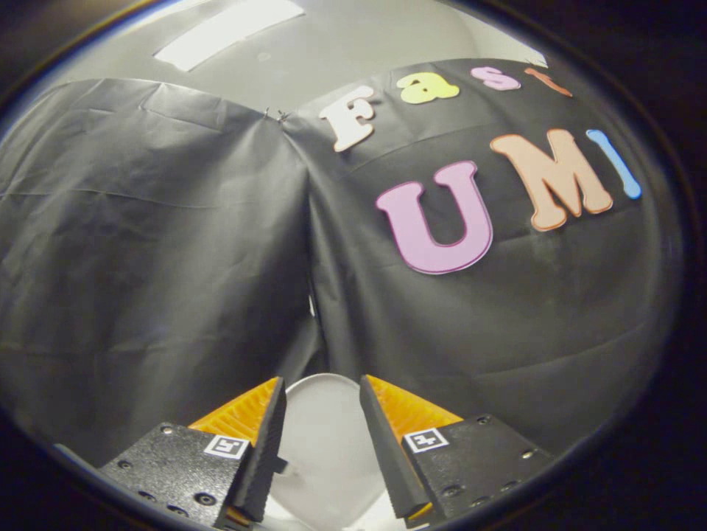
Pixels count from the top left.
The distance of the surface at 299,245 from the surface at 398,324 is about 384 millimeters.
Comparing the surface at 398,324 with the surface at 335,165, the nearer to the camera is the surface at 398,324.
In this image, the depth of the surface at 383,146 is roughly 727 millimeters.
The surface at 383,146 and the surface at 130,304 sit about 891 millimeters from each other.
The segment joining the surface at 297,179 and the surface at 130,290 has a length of 684 millimeters.
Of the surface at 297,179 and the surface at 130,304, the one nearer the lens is the surface at 130,304.
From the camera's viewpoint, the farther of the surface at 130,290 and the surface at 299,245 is the surface at 299,245.
